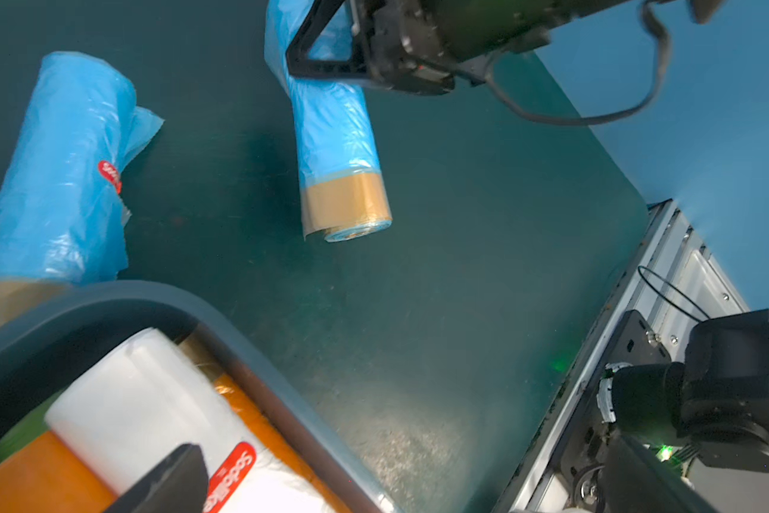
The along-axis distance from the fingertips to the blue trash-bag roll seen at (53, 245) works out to 3.9 inches.
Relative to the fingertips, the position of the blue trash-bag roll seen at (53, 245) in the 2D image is higher.
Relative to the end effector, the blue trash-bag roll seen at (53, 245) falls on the left.
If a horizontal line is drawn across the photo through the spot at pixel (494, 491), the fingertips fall above it.
